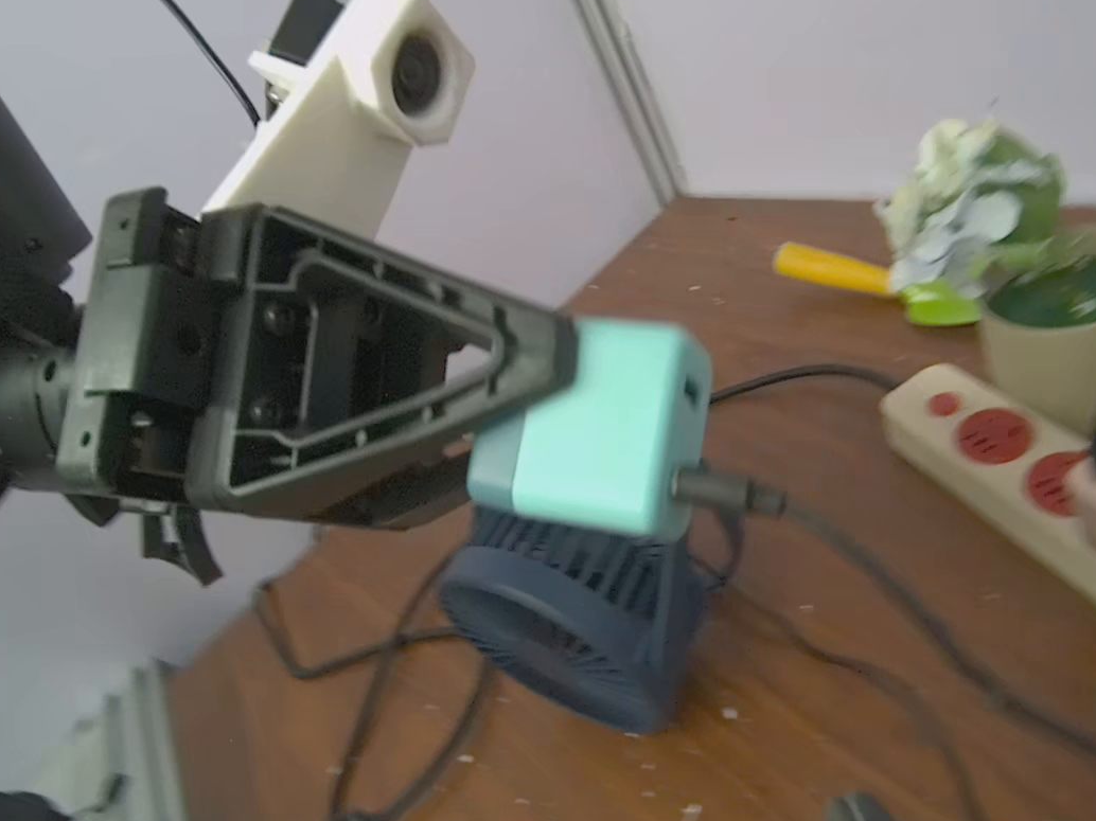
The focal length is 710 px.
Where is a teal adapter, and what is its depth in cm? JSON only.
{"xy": [590, 425], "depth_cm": 15.2}
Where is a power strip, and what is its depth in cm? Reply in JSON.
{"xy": [921, 409], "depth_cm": 39.2}
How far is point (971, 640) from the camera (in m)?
0.33
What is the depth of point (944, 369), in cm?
40.3
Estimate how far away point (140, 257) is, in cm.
16.9
